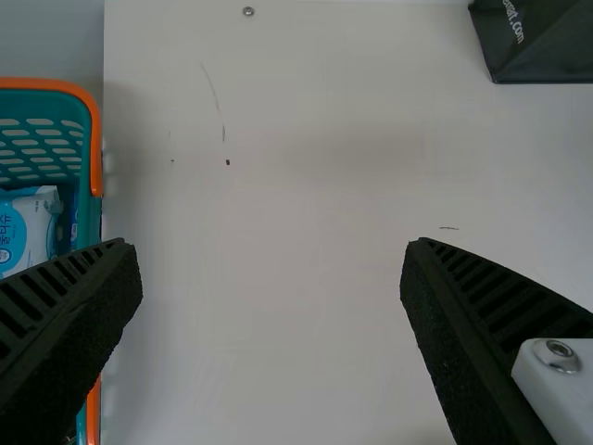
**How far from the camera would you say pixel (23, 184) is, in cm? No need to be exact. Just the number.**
48

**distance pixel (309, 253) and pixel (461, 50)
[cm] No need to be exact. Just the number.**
35

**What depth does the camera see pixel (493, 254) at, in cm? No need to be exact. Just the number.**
41

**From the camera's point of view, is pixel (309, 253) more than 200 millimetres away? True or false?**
True

